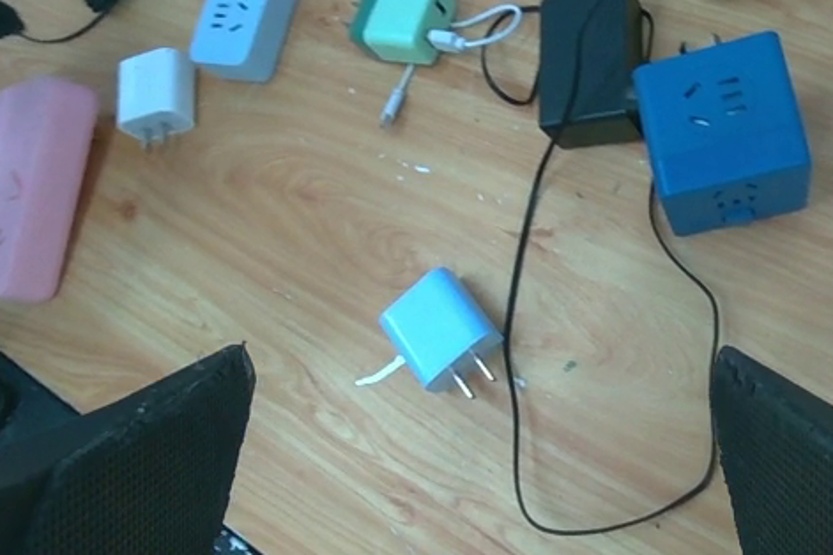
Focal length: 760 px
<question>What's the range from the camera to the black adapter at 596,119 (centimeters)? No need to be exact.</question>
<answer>around 34 cm</answer>
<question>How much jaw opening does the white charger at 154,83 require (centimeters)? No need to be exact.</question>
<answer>around 4 cm</answer>
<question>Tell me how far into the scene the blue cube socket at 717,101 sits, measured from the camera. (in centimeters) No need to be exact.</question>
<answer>around 30 cm</answer>
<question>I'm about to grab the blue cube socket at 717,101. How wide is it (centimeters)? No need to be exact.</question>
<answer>around 6 cm</answer>
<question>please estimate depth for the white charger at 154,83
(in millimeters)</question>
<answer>around 445 mm</answer>
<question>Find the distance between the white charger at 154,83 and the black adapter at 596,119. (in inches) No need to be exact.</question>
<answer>around 11 in</answer>
